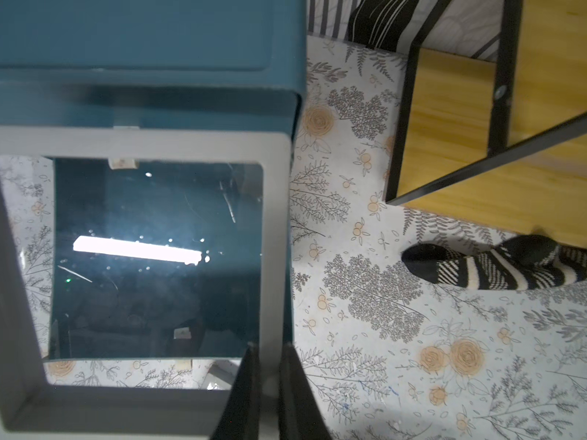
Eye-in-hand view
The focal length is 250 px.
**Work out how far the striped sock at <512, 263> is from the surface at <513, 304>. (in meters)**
0.05 meters.

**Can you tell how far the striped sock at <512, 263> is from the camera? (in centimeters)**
32 centimeters.

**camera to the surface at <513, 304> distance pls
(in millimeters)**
328 millimeters.

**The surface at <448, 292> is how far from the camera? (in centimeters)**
32 centimeters.

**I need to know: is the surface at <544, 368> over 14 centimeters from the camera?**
Yes.

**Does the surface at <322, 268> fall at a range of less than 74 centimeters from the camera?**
Yes.

